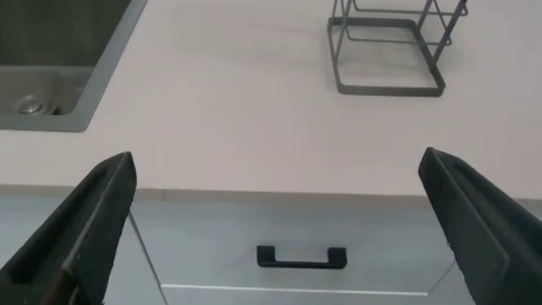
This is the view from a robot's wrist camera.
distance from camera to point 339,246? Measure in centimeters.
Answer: Roughly 41.4 cm.
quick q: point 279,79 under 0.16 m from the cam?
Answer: Nope.
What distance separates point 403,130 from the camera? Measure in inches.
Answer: Roughly 14.4 in.
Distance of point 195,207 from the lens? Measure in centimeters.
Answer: Roughly 34.2 cm.
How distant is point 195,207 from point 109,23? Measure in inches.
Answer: Roughly 16.9 in.
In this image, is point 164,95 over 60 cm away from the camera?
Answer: Nope.
